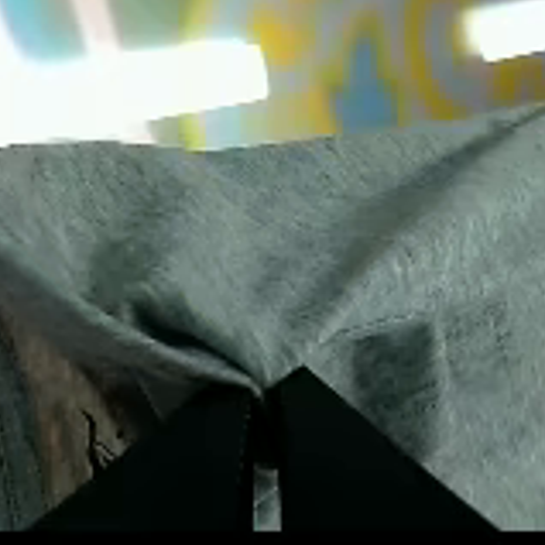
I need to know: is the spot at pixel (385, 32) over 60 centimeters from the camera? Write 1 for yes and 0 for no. 0
